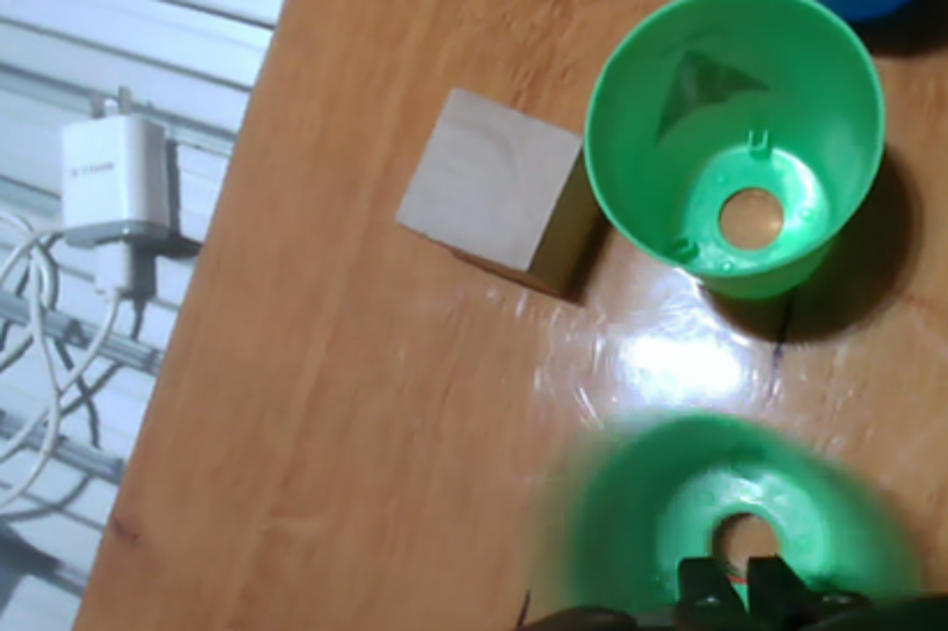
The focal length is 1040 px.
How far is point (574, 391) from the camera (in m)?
0.365
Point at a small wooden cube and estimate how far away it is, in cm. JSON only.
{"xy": [495, 199], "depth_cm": 32.6}
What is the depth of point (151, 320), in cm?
41.3
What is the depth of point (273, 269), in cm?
40.0
